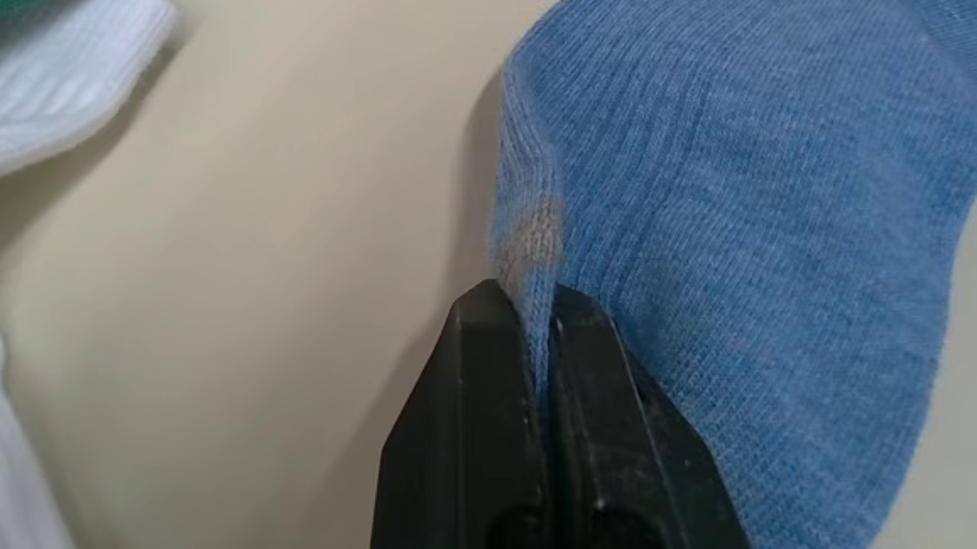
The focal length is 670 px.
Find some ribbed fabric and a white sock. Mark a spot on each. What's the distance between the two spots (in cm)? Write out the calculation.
Ribbed fabric: at (749, 125), depth ~ 11.4 cm
White sock: at (36, 81), depth ~ 10.9 cm
Gap across the image ~ 12.0 cm
Depth gap = 11.4 - 10.9 = 0.5 cm
Straight-line distance = sqrt(gap across the image**2 + depth gap**2) = sqrt(12.0**2 + 0.5**2) = 12.0 cm
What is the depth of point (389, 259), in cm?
11.0
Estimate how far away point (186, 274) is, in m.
0.11
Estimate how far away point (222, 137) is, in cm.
12.1
